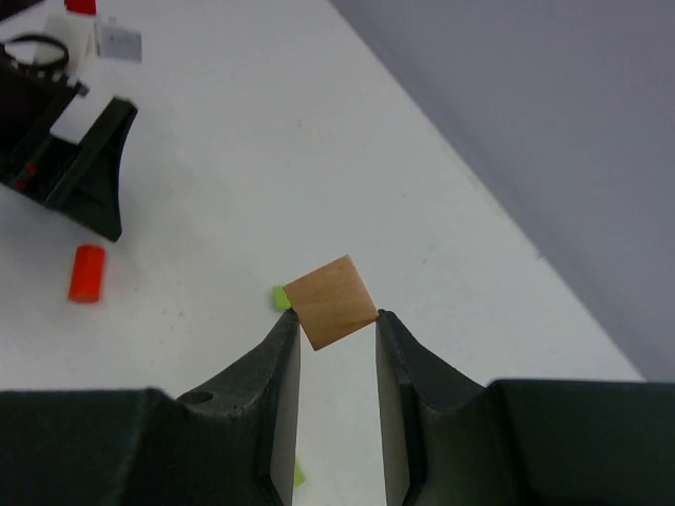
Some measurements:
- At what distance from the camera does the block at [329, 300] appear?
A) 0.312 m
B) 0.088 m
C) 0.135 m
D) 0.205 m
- C) 0.135 m
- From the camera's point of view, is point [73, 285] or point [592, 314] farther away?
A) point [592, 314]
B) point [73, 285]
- A) point [592, 314]
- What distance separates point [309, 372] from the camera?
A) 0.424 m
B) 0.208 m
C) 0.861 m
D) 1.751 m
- A) 0.424 m
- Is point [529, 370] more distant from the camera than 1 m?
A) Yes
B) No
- B) No
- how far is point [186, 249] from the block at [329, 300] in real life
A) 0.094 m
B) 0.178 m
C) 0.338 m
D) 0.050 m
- C) 0.338 m
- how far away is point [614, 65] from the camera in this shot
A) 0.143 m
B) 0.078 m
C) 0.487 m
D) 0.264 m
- C) 0.487 m
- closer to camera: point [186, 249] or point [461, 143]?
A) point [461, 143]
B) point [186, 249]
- B) point [186, 249]
